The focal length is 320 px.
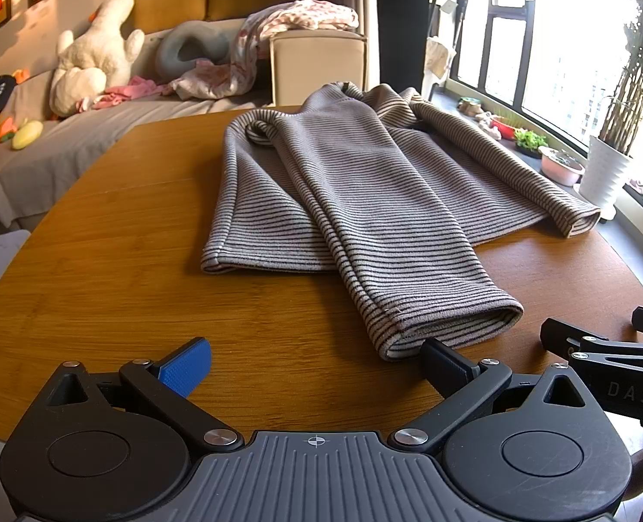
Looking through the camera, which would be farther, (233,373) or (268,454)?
(233,373)

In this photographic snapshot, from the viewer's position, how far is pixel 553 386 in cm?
7.3

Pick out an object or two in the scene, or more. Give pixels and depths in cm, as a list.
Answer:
- sofa (54, 152): 72.0 cm
- round wooden table (119, 261): 20.2 cm
- grey striped sweater (357, 195): 24.2 cm
- plush toy (94, 57): 89.9 cm
- beige box (318, 65): 69.4 cm

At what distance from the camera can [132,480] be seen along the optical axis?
40 millimetres

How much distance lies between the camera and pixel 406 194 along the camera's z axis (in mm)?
248

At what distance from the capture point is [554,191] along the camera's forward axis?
253mm

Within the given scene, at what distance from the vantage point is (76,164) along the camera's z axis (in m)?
0.748

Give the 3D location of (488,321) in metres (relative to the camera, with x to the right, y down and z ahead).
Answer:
(0.090, 0.032, 0.155)

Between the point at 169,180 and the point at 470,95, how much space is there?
364.6cm

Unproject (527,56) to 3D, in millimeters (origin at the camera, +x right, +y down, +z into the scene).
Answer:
(1828, -1804, 1983)

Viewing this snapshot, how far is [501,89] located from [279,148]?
3.286 meters

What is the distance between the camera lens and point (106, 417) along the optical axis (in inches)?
2.24

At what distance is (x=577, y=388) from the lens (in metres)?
0.066

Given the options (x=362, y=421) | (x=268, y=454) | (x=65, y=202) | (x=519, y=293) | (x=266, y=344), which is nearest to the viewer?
(x=268, y=454)

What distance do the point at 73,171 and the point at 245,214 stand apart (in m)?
0.928

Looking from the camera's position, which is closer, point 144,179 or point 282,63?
point 144,179

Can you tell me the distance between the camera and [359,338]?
0.162 meters

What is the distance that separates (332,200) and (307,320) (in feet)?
0.319
